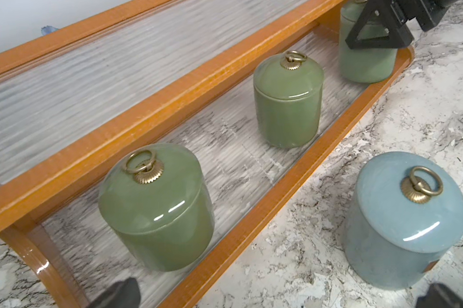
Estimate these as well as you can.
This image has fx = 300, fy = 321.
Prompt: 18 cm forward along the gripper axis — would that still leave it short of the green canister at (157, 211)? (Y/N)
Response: N

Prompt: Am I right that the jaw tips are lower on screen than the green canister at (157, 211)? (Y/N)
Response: Y.

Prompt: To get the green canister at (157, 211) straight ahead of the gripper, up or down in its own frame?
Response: In the gripper frame, pointing straight at the green canister at (157, 211) requires the gripper to move down.

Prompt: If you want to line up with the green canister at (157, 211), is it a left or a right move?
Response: With respect to the fingers, the green canister at (157, 211) is located on the left.

